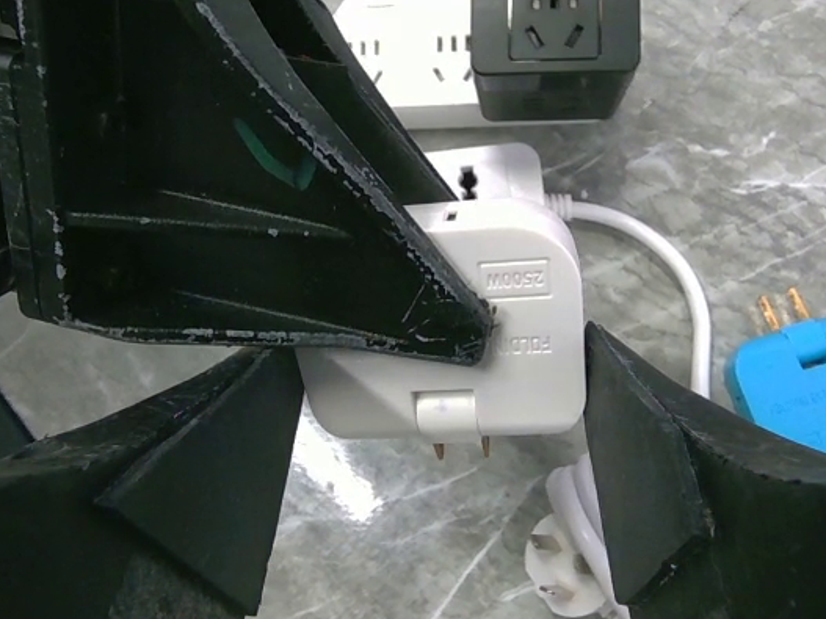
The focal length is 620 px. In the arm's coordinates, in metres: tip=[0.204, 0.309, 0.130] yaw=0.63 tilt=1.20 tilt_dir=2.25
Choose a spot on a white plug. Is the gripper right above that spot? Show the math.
White plug: pixel (511, 248)
Spot straight below the gripper: (441, 341)
Error right in the image ~ 0.019 m
Error up in the image ~ 0.012 m
Image right, in the arm's axes = (cos(yaw), sin(yaw)) = (cos(0.63), sin(0.63)) = (0.808, 0.589)
Image up, in the arm's axes = (-sin(yaw), cos(yaw)) = (-0.589, 0.808)
Move = error right * image right + error up * image up = 0.019 * (0.808, 0.589) + 0.012 * (-0.589, 0.808) = (0.008, 0.021) m
Goal = tip + move = (0.204, 0.309) + (0.008, 0.021) = (0.212, 0.330) m
Distance to move = sqrt(0.008**2 + 0.021**2) = 0.022 m
Lined up (within 0.02 m)? 0.022 >= 0.02, so no
